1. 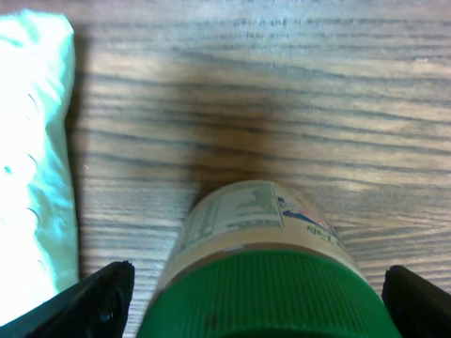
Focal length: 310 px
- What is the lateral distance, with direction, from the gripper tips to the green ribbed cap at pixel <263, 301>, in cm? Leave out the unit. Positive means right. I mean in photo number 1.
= 0.1
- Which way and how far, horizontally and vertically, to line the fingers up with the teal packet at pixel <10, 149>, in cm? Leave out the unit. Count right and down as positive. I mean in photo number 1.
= [-8.0, -3.6]
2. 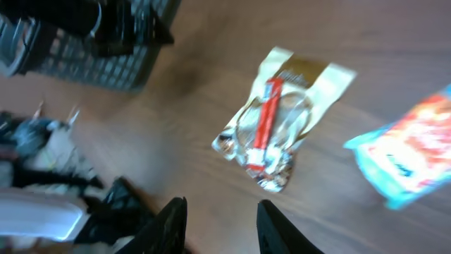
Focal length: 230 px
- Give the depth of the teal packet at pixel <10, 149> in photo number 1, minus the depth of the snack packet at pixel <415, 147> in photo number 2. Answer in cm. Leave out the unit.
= -9.9
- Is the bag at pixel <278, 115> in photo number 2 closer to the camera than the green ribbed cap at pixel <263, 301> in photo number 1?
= no
